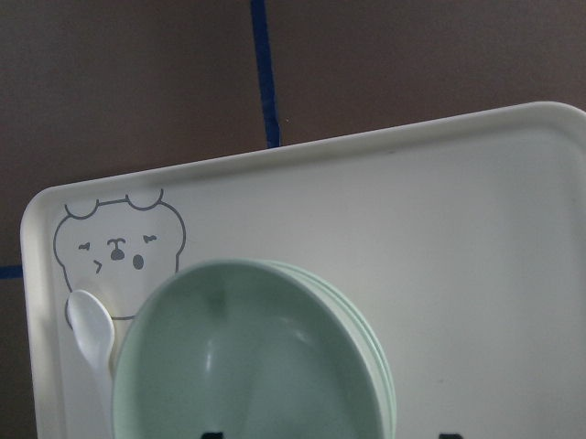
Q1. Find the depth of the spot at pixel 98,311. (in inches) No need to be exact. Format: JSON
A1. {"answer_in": 12}

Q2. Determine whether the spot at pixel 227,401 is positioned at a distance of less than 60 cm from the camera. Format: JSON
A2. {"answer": true}

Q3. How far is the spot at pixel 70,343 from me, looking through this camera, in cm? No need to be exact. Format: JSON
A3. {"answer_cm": 31}

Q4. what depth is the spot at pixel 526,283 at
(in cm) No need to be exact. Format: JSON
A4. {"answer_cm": 23}

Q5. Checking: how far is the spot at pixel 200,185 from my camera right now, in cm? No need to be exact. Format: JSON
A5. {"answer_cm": 28}

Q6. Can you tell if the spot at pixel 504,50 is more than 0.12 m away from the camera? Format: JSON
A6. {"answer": true}

